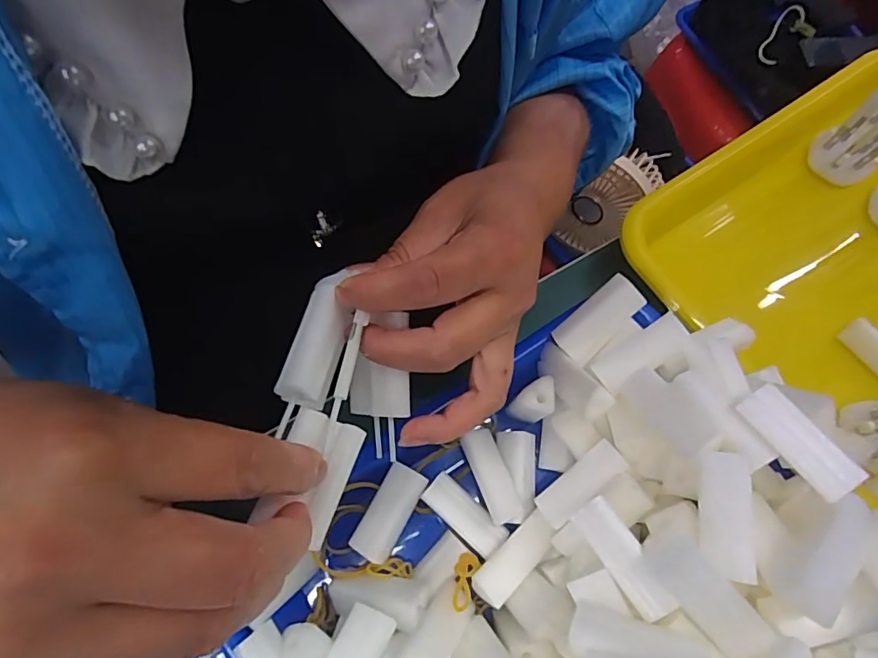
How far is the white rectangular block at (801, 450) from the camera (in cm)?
19.8
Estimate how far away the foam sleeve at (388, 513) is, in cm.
25.4
